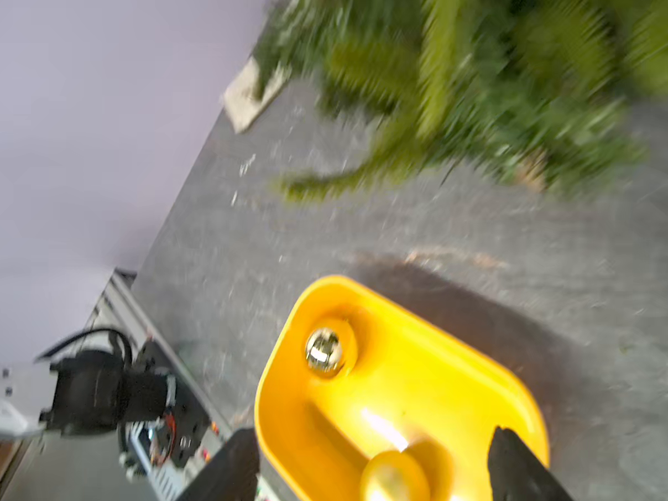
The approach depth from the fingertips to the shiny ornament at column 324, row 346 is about 8.5 inches.
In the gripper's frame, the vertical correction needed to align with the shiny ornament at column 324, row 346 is 6.1 inches down.
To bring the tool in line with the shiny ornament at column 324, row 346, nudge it left.
